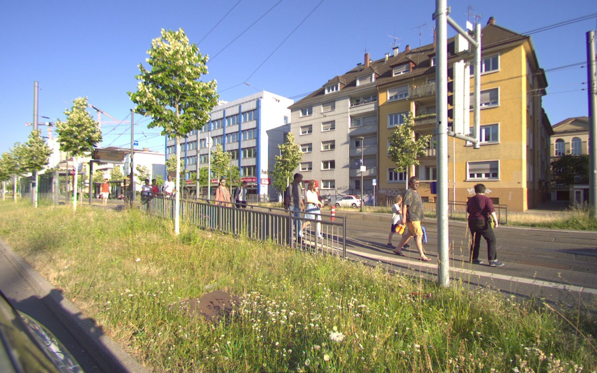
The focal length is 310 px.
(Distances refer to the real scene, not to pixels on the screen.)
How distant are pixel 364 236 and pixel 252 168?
47.4m

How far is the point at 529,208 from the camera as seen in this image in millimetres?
30276

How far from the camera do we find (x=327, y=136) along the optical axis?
147ft

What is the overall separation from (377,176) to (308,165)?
1173 cm

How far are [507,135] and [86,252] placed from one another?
3252 centimetres

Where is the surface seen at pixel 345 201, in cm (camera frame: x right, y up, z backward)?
(613, -180, -3667)

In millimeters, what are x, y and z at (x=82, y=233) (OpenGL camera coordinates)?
(-6276, -1384, -9233)

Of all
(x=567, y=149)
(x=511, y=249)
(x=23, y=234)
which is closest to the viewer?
(x=511, y=249)

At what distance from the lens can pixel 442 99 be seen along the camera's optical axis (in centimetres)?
477

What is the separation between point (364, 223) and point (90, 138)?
45.0ft

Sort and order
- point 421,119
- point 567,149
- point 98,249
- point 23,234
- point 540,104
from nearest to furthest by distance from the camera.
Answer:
point 98,249
point 23,234
point 421,119
point 540,104
point 567,149

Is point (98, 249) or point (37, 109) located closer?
point (98, 249)

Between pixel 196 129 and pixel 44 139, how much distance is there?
19.7m

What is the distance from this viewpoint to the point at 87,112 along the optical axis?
14.9 meters

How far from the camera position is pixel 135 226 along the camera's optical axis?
9.51 m

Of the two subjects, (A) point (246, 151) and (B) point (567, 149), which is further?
(B) point (567, 149)

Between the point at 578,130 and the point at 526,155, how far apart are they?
67828 millimetres

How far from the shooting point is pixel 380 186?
1540 inches

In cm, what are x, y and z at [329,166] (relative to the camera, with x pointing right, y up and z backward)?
(512, 267, -4482)

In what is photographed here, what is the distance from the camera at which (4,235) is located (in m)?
9.31

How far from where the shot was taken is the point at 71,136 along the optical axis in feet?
46.5

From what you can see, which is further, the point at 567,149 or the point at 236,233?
the point at 567,149

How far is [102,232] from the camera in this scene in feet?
30.1
